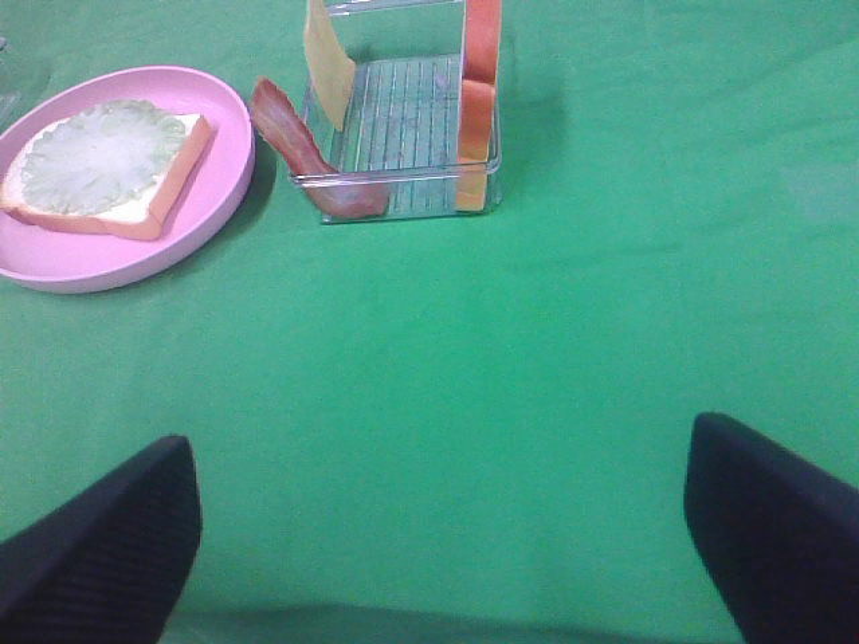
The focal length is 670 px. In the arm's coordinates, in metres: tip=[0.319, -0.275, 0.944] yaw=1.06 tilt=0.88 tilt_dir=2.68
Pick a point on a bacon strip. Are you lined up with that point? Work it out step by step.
Bacon strip: pixel (275, 120)
Spot straight below the gripper: (450, 597)
Gap right in the image ≈ -0.096 m
Gap up in the image ≈ 0.257 m
Image right, in the arm's axes = (cos(yaw), sin(yaw)) = (cos(1.06), sin(1.06)) = (0.489, 0.872)
Image up, in the arm's axes = (-sin(yaw), cos(yaw)) = (-0.872, 0.489)
Move = gap right × image right + gap up × image up = -0.096 × (0.489, 0.872) + 0.257 × (-0.872, 0.489) = (-0.271, 0.042) m
Target = tip + move = (0.319, -0.275) + (-0.271, 0.042) = (0.048, -0.233) m
Length of the move = √((-0.271)² + 0.042²) = 0.274 m
Lined up (within 0.02 m)? 0.274 ≥ 0.02, so no
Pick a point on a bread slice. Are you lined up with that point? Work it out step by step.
Bread slice: pixel (138, 218)
Spot straight below the gripper: (450, 597)
Gap right in the image ≈ -0.195 m
Gap up in the image ≈ 0.229 m
Image right, in the arm's axes = (cos(yaw), sin(yaw)) = (cos(1.06), sin(1.06)) = (0.489, 0.872)
Image up, in the arm's axes = (-sin(yaw), cos(yaw)) = (-0.872, 0.489)
Move = gap right × image right + gap up × image up = -0.195 × (0.489, 0.872) + 0.229 × (-0.872, 0.489) = (-0.295, -0.058) m
Target = tip + move = (0.319, -0.275) + (-0.295, -0.058) = (0.024, -0.333) m
Length of the move = √((-0.295)² + (-0.058)²) = 0.301 m
Lined up (within 0.02 m)? 0.301 ≥ 0.02, so no
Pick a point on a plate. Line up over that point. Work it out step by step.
Plate: pixel (58, 262)
Spot straight below the gripper: (450, 597)
Gap right in the image ≈ -0.253 m
Gap up in the image ≈ 0.210 m
Image right, in the arm's axes = (cos(yaw), sin(yaw)) = (cos(1.06), sin(1.06)) = (0.489, 0.872)
Image up, in the arm's axes = (-sin(yaw), cos(yaw)) = (-0.872, 0.489)
Move = gap right × image right + gap up × image up = -0.253 × (0.489, 0.872) + 0.210 × (-0.872, 0.489) = (-0.307, -0.118) m
Target = tip + move = (0.319, -0.275) + (-0.307, -0.118) = (0.012, -0.393) m
Length of the move = √((-0.307)² + (-0.118)²) = 0.329 m
Lined up before moving (within 0.02 m)? 0.329 ≥ 0.02, so no
